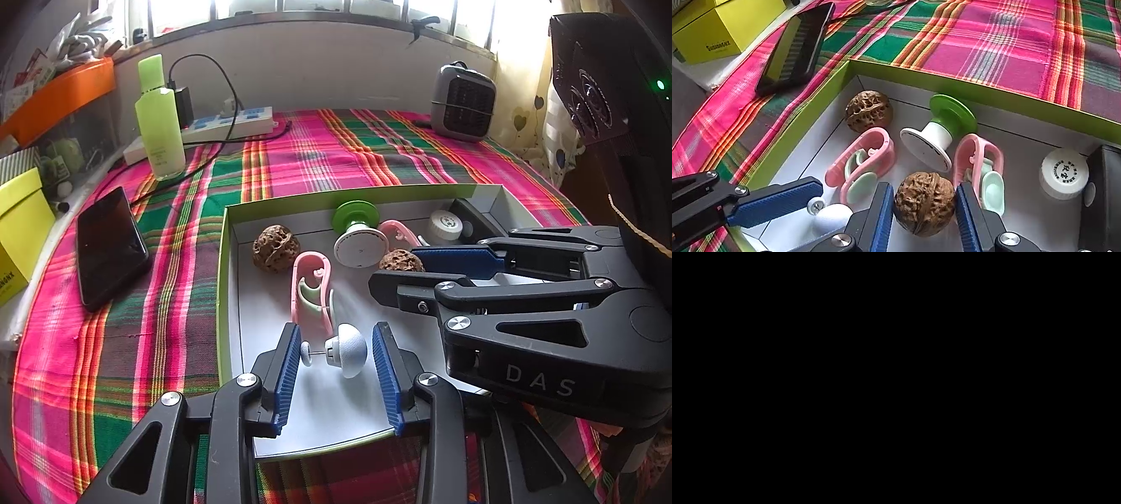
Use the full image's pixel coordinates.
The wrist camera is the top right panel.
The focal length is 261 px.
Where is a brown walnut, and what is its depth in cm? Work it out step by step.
Pixel: (924, 203)
Edges: (922, 237), (925, 171)
Span in pixels = √((925 − 922)² + (237 − 171)²) = 66 px
True span ≈ 3.0 cm
Distance = focal length × true span ÷ span in pixels = 261 × 3.0 ÷ 66 = 11.9 cm
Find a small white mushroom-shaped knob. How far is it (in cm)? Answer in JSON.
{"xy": [830, 218], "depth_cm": 12.2}
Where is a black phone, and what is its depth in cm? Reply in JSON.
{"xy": [799, 47], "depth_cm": 26.8}
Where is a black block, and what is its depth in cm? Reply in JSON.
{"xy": [1103, 201], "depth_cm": 9.4}
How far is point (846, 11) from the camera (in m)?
0.323
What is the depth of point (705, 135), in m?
0.231
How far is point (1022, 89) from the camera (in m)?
0.180
